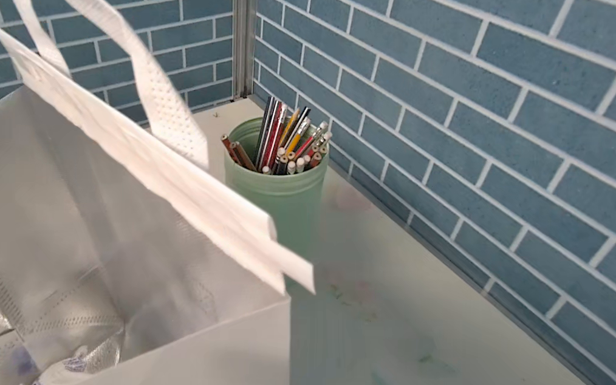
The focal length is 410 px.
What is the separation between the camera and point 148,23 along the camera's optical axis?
0.67 m

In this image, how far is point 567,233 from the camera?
0.46m

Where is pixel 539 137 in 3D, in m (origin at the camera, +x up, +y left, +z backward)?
(0.051, -0.223, -0.457)

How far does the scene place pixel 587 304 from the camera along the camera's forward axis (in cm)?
46.7

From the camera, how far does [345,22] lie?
59.9cm

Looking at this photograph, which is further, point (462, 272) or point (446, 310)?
point (462, 272)

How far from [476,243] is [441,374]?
0.17m

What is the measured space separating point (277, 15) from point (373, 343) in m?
0.52

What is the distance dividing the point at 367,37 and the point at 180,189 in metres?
0.49

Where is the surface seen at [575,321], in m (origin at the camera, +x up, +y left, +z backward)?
(-0.124, -0.269, -0.481)

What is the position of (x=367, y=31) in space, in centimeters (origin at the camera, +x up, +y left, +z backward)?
(20.2, -7.3, -57.2)

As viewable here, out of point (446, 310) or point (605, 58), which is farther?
point (446, 310)

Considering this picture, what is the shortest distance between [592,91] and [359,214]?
282 millimetres

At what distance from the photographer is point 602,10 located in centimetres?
38.7

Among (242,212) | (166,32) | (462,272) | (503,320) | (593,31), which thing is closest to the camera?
(242,212)

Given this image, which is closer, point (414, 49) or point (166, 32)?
point (414, 49)

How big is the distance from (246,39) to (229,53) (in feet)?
0.15

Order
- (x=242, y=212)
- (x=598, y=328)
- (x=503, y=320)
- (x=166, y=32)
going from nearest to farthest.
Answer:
(x=242, y=212) < (x=598, y=328) < (x=503, y=320) < (x=166, y=32)

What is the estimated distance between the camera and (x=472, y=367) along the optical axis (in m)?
0.46

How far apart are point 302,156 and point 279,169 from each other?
26 millimetres

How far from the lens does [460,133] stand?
0.52 metres

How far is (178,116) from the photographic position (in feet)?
0.45

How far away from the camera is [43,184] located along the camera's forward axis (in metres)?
0.27
